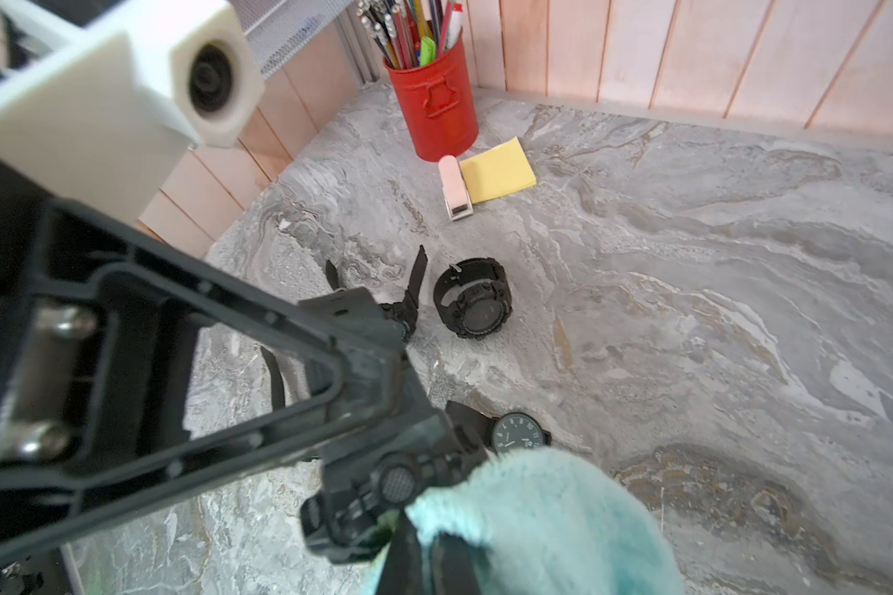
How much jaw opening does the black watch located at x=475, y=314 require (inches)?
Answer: 2.6
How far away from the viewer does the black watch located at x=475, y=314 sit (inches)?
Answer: 12.5
